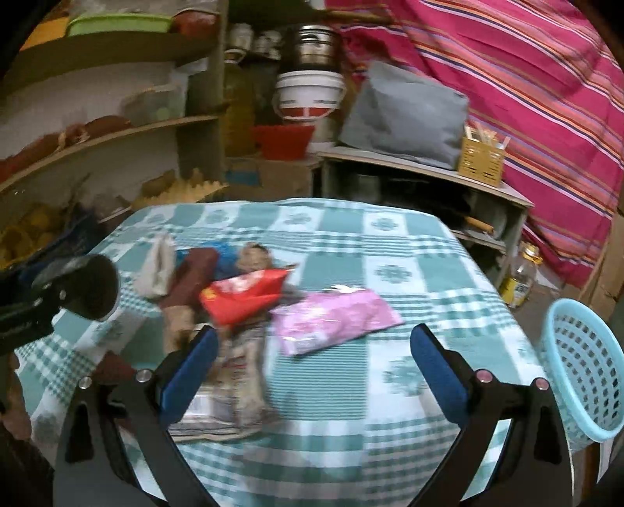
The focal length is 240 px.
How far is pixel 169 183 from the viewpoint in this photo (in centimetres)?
78.7

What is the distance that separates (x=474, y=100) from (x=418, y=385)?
3.687ft

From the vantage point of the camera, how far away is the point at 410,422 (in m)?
0.139

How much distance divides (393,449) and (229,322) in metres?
0.169

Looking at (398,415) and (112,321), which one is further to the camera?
(112,321)

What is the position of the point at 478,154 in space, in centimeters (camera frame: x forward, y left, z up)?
(59.3, -53.6, 33.0)

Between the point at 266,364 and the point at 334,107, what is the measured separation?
3.301 ft

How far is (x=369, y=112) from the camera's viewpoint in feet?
2.593

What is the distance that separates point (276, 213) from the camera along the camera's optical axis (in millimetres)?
447

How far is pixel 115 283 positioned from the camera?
14.6 cm

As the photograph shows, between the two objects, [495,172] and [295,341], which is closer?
[295,341]

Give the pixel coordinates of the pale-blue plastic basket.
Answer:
[585, 367]

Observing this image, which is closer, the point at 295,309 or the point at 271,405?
the point at 271,405

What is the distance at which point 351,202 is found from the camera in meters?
0.469

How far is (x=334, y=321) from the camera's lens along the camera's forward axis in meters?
0.205

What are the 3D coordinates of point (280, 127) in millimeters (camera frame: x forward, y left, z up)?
(736, 110, 441)

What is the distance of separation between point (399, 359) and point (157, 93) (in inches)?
32.89

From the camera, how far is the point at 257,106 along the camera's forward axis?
94.6 cm
